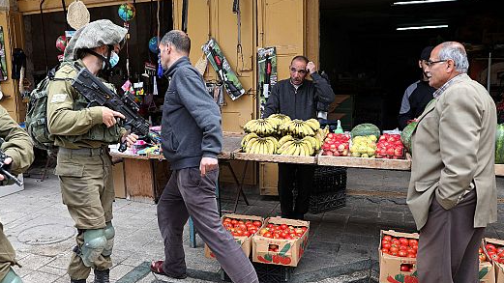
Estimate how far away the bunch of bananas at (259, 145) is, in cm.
511.7
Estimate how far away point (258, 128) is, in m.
5.27
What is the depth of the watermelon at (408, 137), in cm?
460.5
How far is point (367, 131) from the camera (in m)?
5.14
